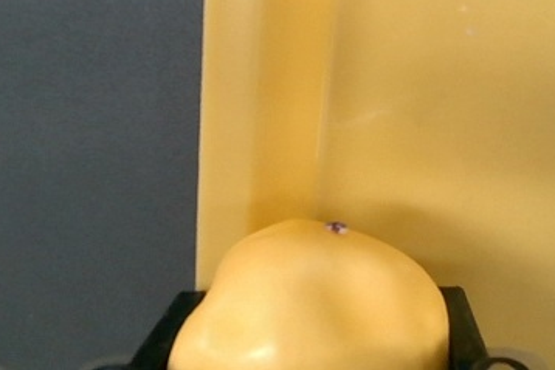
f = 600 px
measured fingertip distance to the tray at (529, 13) (inches): 4
